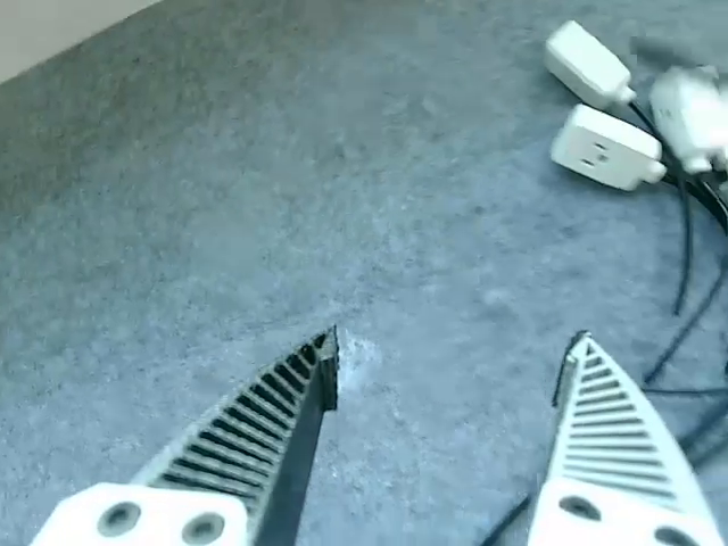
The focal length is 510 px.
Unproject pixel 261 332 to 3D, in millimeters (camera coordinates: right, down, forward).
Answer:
(-71, 41, 354)

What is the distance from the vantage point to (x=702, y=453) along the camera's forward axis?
267 mm

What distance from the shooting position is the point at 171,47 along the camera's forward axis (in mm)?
417

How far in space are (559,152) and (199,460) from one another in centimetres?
27.0

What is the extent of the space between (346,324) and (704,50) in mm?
267

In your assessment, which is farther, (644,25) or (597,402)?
(644,25)

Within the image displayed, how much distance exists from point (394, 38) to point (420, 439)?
10.52 inches

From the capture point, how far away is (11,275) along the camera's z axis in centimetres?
43.2

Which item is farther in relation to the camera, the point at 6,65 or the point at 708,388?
the point at 6,65

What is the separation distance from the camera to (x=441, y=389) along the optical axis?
1.023 feet

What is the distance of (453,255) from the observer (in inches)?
12.65

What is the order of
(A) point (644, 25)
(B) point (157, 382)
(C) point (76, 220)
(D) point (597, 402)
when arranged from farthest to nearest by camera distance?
1. (C) point (76, 220)
2. (B) point (157, 382)
3. (A) point (644, 25)
4. (D) point (597, 402)

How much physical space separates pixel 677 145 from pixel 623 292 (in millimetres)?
86

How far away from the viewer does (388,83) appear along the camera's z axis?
0.35 metres

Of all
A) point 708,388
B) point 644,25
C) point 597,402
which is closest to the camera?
point 597,402

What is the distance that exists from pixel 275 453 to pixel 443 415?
234 mm

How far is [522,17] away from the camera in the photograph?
1.086ft

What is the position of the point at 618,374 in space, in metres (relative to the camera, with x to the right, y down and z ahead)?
(0.052, 0.021, 0.106)

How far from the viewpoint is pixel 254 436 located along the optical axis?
0.09 metres

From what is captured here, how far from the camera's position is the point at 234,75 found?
39.3 centimetres

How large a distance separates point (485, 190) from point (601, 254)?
77mm

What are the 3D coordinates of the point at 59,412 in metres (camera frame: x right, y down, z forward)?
(-0.234, 0.106, 0.396)

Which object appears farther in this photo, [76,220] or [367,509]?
[76,220]
